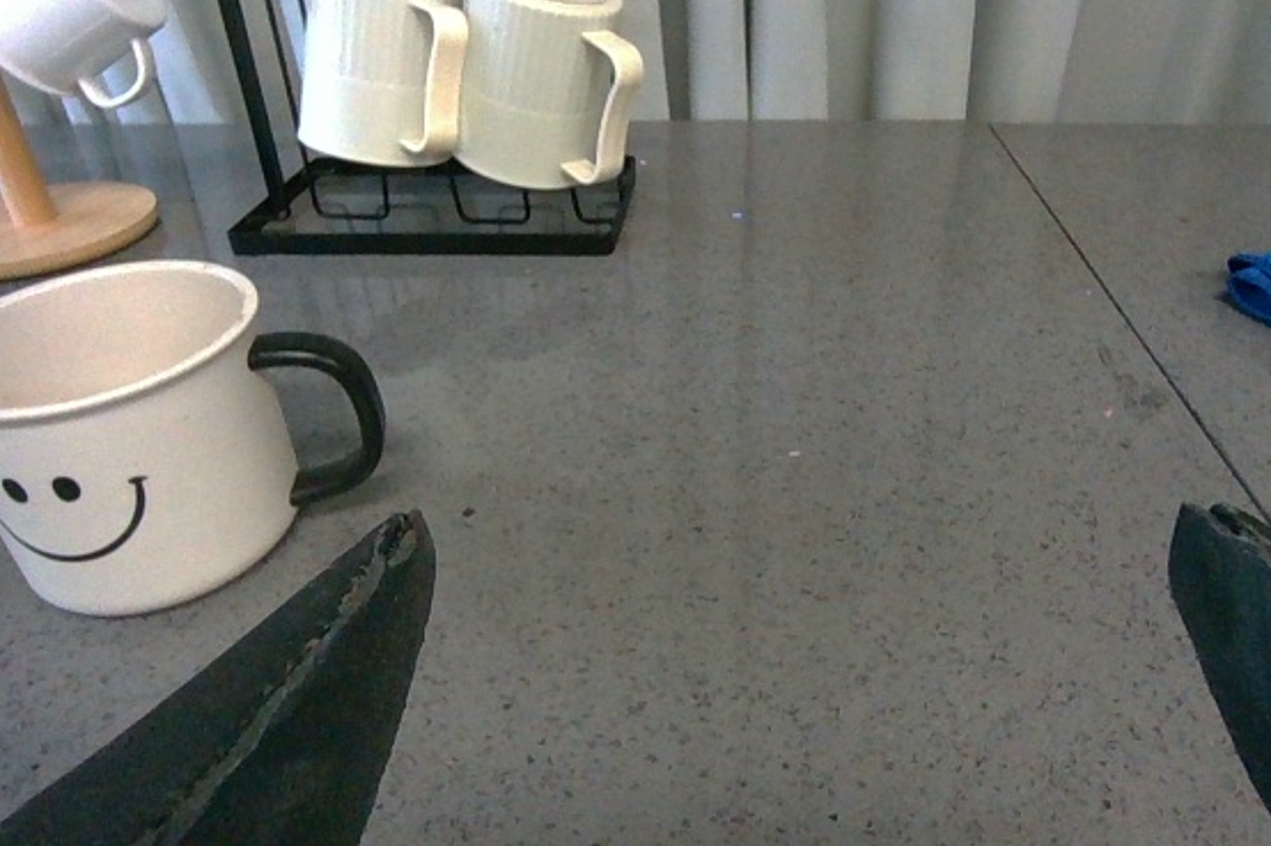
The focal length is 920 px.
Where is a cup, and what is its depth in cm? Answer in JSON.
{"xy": [136, 475], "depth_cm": 26.4}
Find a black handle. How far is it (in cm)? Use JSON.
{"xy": [274, 349], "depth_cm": 29.1}
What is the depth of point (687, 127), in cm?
72.6
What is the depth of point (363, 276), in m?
0.501
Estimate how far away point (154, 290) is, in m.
0.318
